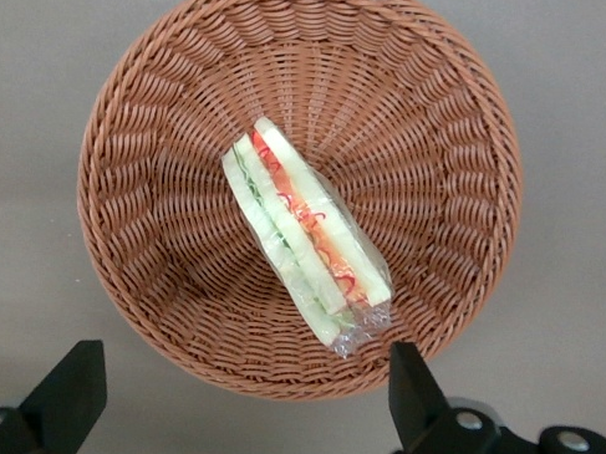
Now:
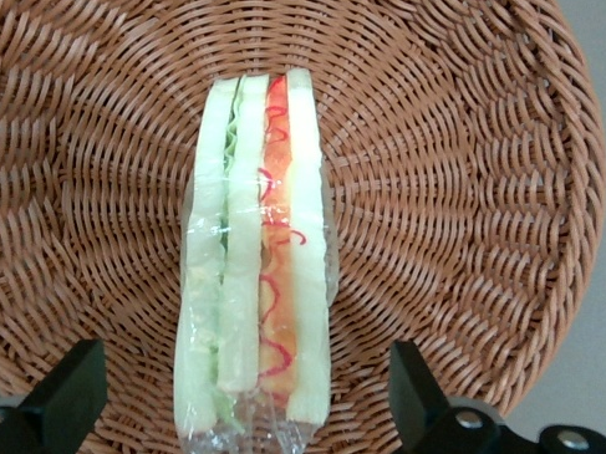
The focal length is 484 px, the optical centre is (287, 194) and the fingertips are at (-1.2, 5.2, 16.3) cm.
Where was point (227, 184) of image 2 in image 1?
[268, 214]
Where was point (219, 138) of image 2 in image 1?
[246, 191]
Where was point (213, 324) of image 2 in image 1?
[308, 287]
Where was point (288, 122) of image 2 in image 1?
[275, 155]
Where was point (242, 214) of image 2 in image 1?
[285, 224]
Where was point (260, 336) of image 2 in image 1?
[333, 277]
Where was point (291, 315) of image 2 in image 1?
[341, 258]
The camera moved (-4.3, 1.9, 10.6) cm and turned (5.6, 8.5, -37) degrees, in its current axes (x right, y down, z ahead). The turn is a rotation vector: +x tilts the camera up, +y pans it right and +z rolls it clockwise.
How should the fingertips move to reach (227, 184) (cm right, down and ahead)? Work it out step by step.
In image 1: (268, 214)
Lens distortion: small
Without the rotation = (268, 214) rotated by (-5.6, -8.5, 37) degrees = (176, 221)
Parallax in x = 176 - 227 = -51 px
Pixels from centre = 176 - 287 = -111 px
Depth = (focal length * move right - pixels from centre * move ahead) / parallax = (484 * (-4.3) - (-111) * 10.6) / (-51) = (-2081.2 - (-1176.6)) / (-51) = -904.6 / (-51) = 17.7 cm
Right of the camera = (x - centre x) * depth / focal length = (227 - 287) * 17.7 / 484 = -2.2 cm
Down from the camera = (y - centre y) * depth / focal length = (184 - 194) * 17.7 / 484 = -0.4 cm
Offset = (right, down, depth) - fingertips = (-2.2, -0.4, 17.7) - (-1.2, 5.2, 16.3) = (-1.0, -5.6, 1.4) cm
Between the fingers? no
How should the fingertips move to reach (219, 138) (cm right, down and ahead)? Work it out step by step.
In image 1: (246, 191)
Lens distortion: small
Without the rotation = (246, 191) rotated by (-5.6, -8.5, 37) degrees = (172, 188)
Parallax in y = 188 - 138 = 50 px
Pixels from centre = 188 - 194 = -6 px
Depth = (focal length * move down - pixels from centre * move ahead) / parallax = (484 * 1.9 - (-6) * 10.6) / 50 = (919.6 - (-63.6)) / 50 = 983.2 / 50 = 19.7 cm
Right of the camera = (x - centre x) * depth / focal length = (219 - 287) * 19.7 / 484 = -2.8 cm
Down from the camera = (y - centre y) * depth / focal length = (138 - 194) * 19.7 / 484 = -2.3 cm
Offset = (right, down, depth) - fingertips = (-2.8, -2.3, 19.7) - (-1.2, 5.2, 16.3) = (-1.6, -7.5, 3.4) cm
Between the fingers? no
